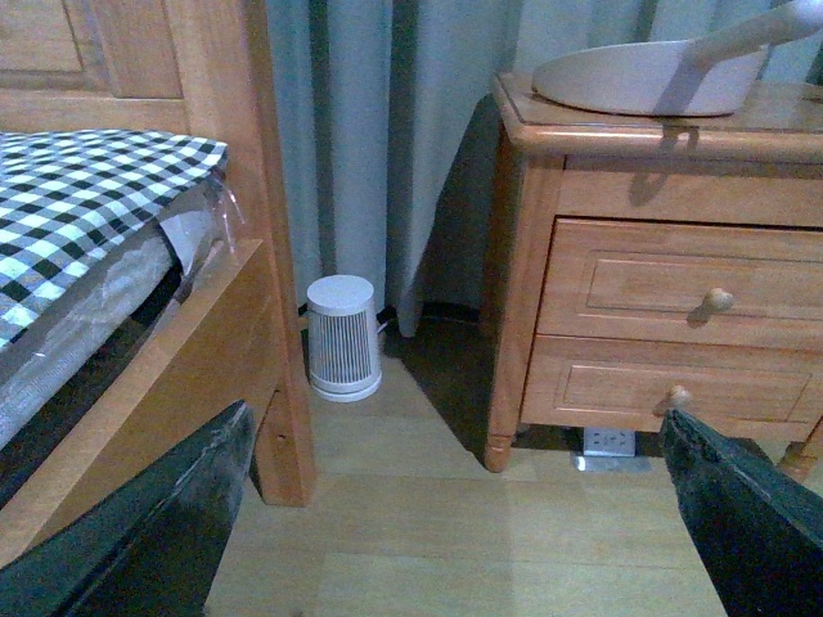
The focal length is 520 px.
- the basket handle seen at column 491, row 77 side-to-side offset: not in frame
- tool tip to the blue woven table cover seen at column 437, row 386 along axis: no blue woven table cover visible
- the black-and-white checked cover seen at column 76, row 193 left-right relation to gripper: left
